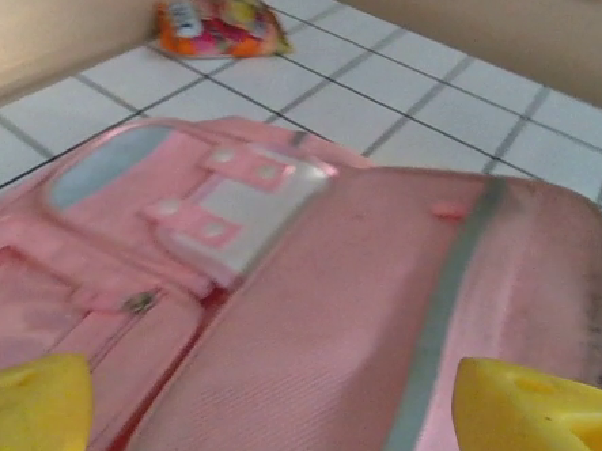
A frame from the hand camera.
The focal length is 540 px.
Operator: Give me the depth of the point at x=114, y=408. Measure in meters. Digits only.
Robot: 0.23
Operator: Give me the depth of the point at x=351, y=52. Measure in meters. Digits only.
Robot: 0.67
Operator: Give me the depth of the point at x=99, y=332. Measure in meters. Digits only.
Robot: 0.26
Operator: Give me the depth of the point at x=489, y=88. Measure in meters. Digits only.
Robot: 0.65
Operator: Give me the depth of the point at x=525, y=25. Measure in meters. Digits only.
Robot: 0.70
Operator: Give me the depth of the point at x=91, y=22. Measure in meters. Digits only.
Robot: 0.57
